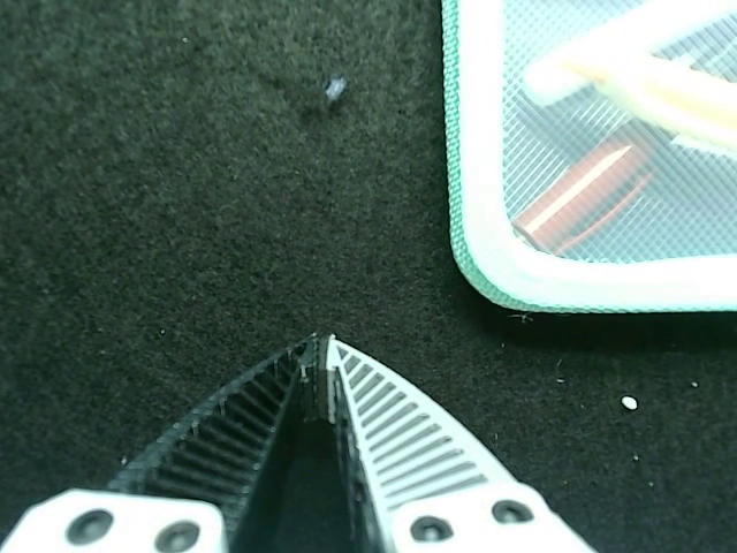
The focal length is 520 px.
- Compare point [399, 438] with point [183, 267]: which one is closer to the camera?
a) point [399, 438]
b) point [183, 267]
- a)
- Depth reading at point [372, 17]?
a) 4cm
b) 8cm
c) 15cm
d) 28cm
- c)
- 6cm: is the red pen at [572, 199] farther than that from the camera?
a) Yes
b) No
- a)
